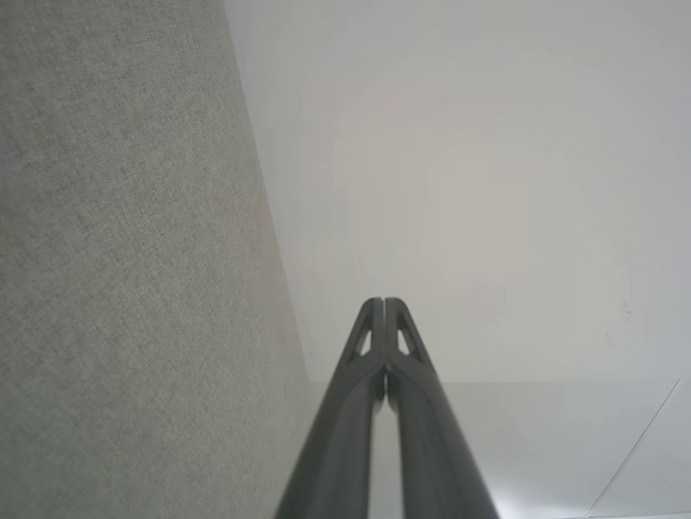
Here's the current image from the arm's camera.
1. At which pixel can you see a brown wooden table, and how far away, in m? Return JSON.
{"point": null, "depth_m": null}
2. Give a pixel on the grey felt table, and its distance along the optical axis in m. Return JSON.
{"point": [73, 251], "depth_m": 0.159}
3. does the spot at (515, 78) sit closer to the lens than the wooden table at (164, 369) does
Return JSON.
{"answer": null}
